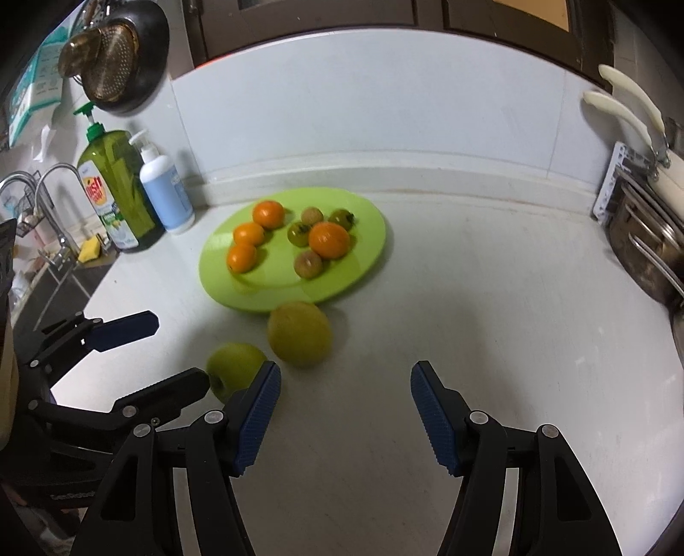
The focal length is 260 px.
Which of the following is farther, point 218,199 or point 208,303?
point 218,199

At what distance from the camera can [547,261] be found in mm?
258

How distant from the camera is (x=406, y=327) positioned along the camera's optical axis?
0.223 meters

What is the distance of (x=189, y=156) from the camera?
13.84 inches

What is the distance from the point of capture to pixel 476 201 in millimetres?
348

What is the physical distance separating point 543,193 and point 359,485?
0.468m

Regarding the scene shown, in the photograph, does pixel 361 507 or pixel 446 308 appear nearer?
pixel 361 507

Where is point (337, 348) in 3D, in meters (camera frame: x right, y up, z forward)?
(-0.007, -0.045, 0.216)

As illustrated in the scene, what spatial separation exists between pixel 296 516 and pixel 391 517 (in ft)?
0.209

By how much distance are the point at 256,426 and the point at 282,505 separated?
0.112 meters

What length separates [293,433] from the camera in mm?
172

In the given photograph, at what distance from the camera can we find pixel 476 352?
199 millimetres

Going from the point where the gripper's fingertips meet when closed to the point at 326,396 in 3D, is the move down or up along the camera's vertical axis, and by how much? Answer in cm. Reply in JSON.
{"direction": "down", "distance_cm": 4.1}

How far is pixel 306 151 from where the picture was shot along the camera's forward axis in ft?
1.152

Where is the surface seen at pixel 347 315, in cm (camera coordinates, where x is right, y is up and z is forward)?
(0.2, -1.9, 23.6)

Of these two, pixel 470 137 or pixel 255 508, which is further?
pixel 470 137

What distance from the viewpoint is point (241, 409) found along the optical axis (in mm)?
81

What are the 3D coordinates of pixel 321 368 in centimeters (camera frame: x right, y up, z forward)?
(-1.9, -5.9, 20.6)

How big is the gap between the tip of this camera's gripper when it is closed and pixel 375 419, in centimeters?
7.3

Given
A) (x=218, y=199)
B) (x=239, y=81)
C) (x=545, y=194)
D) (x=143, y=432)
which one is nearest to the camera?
(x=143, y=432)

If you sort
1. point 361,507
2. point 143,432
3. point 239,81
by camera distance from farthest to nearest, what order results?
point 239,81 > point 361,507 > point 143,432

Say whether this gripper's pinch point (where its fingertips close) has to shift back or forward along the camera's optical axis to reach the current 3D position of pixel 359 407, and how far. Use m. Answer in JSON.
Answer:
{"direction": "forward", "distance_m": 0.052}

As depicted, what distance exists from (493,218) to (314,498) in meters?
0.380

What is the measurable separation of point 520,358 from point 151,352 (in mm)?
365

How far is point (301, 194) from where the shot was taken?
0.358 meters

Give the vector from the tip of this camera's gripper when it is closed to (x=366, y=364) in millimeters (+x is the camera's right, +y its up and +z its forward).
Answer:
(16, -19, 75)

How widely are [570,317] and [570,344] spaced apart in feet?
0.119
